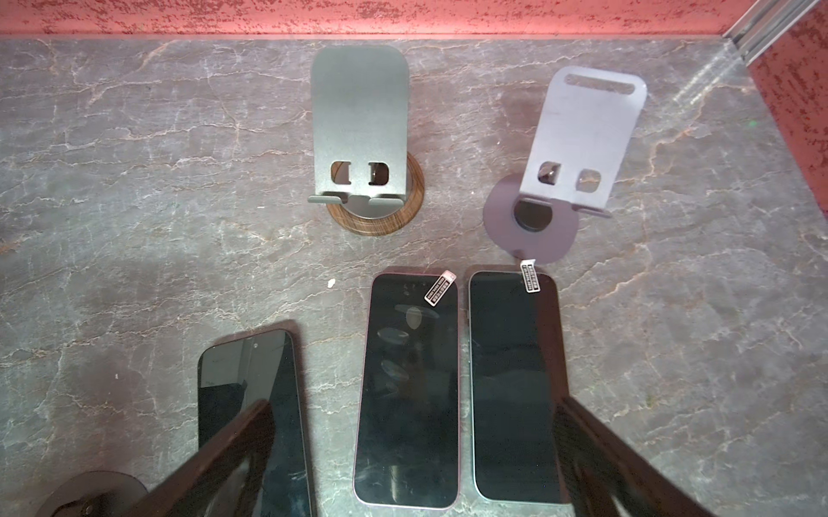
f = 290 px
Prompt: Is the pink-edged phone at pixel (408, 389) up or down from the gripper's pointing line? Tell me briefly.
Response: Shift down.

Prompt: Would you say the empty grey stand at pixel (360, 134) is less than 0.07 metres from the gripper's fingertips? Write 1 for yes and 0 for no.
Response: 0

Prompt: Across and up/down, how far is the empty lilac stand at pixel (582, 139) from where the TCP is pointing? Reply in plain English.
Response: Needs 0.118 metres right and 0.062 metres up to point at the empty lilac stand at pixel (582, 139).

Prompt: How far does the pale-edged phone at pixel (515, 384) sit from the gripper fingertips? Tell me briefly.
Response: Around 0.147 metres to the pale-edged phone at pixel (515, 384).

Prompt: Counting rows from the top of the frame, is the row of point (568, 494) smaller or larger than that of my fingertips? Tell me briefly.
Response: The row number is larger for point (568, 494).

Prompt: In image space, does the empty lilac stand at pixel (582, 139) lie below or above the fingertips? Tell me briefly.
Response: The empty lilac stand at pixel (582, 139) appears above the fingertips in the photo.

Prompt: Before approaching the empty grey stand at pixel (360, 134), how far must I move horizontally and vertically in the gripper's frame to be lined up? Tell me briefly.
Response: The gripper should go 0.032 metres left and 0.064 metres up.

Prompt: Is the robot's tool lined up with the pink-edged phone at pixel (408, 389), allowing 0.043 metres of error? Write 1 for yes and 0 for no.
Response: 0

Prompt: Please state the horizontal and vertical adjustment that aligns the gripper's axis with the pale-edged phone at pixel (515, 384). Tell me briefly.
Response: The gripper should go 0.079 metres right and 0.089 metres down.

